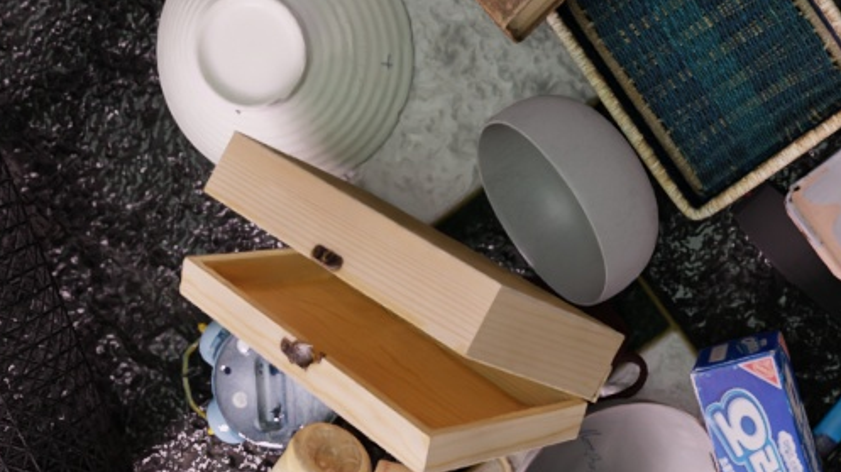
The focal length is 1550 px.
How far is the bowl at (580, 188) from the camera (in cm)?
96.1
